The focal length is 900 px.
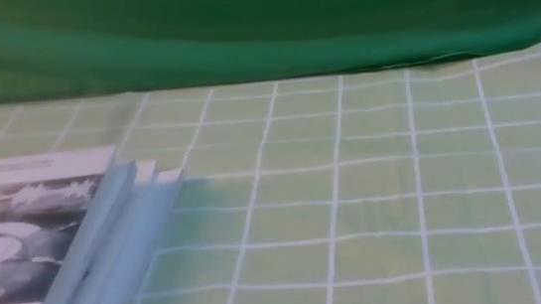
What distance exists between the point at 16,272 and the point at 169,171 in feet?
0.462

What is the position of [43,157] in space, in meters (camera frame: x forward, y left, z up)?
(0.453, 0.111, -0.003)

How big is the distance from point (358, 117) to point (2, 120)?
0.245 m

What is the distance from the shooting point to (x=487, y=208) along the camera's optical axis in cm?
41.8

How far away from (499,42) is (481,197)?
0.191 m

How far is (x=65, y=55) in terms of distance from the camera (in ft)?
2.092

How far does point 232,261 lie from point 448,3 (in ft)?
0.889

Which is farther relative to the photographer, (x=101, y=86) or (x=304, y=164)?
(x=101, y=86)

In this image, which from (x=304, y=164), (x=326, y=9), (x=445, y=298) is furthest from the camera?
(x=326, y=9)

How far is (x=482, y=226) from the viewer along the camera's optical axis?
0.406m

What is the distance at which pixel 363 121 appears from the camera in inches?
20.56

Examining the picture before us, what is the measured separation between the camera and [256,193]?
0.469 metres

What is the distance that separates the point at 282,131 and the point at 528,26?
0.187m

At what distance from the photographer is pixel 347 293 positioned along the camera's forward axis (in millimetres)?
379

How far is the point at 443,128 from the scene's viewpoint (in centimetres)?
49.9

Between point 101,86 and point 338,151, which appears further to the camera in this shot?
point 101,86

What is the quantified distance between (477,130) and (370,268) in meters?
0.136

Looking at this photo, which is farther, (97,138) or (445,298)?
(97,138)

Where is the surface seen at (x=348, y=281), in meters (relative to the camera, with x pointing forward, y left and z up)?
(0.387, -0.034, -0.056)

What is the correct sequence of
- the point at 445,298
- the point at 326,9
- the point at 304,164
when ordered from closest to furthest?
the point at 445,298, the point at 304,164, the point at 326,9

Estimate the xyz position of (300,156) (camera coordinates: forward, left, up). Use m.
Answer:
(0.499, -0.017, -0.002)

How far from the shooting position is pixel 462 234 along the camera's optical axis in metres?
0.403

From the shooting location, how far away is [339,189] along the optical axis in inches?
18.10
